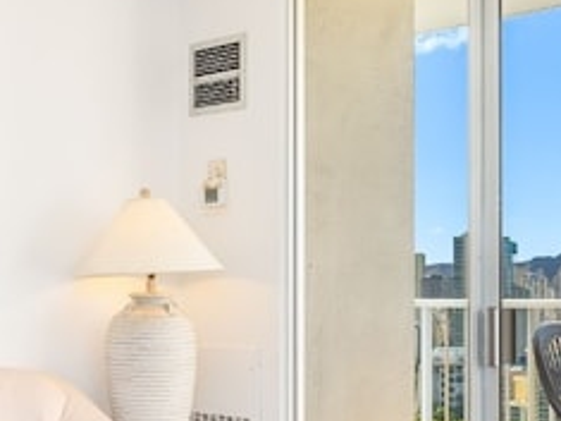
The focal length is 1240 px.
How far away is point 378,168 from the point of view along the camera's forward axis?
4.73 meters

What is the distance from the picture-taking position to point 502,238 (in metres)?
4.14

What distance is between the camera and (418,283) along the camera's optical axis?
449cm

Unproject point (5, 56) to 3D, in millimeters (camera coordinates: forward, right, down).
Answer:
(4775, -1056, -591)

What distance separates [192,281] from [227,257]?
0.23 meters

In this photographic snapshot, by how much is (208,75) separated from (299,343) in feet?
3.86

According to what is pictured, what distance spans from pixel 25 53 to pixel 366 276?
158 centimetres

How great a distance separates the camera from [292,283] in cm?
482

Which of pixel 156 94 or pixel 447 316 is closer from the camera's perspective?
pixel 447 316

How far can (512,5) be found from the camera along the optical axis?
4169 mm

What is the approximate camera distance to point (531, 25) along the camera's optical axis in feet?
13.5

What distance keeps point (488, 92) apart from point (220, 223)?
1347mm

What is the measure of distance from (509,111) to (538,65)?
0.17 meters

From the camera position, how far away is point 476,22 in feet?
13.8

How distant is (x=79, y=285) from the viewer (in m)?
4.95

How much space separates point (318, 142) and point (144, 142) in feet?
2.57

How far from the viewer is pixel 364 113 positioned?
4.80 metres

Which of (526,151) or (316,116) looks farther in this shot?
(316,116)

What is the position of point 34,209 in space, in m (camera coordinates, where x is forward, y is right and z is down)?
(4.82, -0.96, 0.00)

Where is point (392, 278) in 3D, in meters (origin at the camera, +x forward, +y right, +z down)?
(4.64, 0.42, 0.25)
